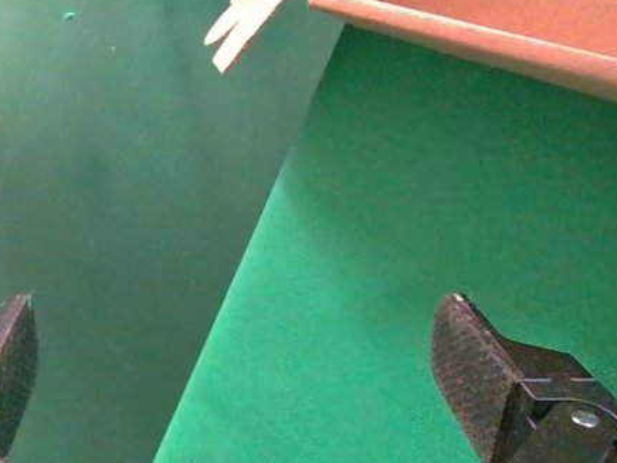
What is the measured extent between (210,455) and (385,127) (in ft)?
0.665

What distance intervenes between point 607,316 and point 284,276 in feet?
0.462

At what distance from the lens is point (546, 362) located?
13.1cm

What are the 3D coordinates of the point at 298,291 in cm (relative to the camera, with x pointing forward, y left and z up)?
(31.3, 0.6, -3.0)

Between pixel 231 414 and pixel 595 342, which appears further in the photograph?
pixel 231 414

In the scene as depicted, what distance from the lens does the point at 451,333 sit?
15.0cm

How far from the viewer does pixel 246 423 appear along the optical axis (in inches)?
12.96

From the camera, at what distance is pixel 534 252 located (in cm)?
25.8

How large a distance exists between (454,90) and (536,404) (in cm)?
18.0

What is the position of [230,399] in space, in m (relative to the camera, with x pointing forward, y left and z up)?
(0.336, 0.044, -0.093)

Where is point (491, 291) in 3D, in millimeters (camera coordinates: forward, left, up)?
(266, -72, -25)

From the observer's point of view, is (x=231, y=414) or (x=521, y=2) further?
(x=231, y=414)

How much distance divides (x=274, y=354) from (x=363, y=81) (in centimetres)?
14.0

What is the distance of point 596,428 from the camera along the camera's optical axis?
0.356ft

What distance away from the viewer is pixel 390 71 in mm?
288

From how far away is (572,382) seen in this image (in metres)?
0.125

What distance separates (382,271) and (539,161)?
0.077 metres

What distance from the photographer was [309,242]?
1.018ft

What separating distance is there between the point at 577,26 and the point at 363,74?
0.085 meters

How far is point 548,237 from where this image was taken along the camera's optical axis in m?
0.256
